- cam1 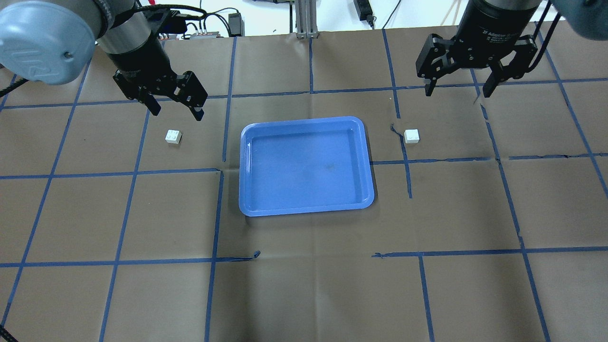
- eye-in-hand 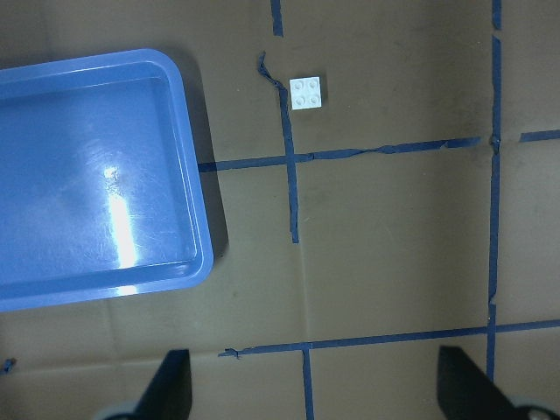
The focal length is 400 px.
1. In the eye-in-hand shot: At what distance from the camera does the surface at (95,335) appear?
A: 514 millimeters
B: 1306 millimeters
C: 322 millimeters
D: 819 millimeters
A
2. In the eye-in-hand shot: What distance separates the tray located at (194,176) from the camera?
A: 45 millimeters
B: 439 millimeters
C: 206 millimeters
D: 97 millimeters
B
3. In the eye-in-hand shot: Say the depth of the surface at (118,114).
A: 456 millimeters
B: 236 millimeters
A
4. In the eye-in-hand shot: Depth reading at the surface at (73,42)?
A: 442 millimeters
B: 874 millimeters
A
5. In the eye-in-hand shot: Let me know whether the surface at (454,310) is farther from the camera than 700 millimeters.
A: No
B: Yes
A
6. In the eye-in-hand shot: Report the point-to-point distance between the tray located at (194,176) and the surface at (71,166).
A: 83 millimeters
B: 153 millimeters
B
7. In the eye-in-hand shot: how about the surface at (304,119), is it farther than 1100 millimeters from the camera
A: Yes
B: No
B
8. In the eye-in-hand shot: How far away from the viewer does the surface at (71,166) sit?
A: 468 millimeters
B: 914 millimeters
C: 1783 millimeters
A
